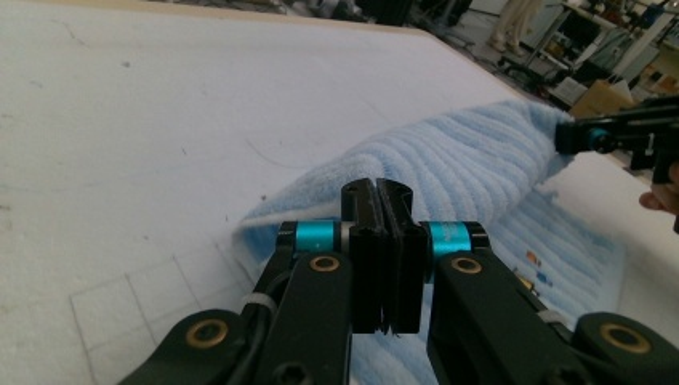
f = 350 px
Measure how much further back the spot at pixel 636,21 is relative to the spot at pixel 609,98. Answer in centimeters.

62.4 centimetres.

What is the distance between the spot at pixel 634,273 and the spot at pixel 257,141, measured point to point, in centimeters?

32.5 centimetres.

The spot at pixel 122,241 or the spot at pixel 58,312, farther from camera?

The spot at pixel 122,241.

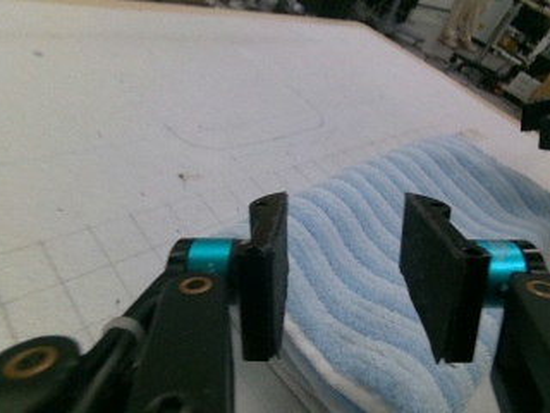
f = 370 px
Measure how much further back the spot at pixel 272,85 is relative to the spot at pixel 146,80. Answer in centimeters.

5.9 centimetres.

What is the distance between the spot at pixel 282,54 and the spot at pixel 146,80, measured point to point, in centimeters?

18.3 centimetres.

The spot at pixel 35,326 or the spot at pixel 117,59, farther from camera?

The spot at pixel 117,59.

